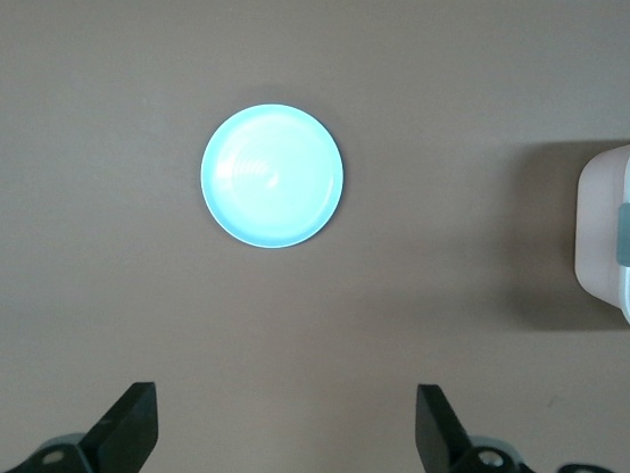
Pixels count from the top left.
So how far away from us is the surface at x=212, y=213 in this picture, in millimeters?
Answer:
583
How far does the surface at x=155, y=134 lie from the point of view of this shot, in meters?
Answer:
0.594
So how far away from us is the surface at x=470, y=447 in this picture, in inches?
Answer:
4.5
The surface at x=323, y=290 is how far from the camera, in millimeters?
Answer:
607
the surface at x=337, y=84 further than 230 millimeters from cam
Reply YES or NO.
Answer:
YES
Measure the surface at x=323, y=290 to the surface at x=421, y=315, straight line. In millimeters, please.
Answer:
140
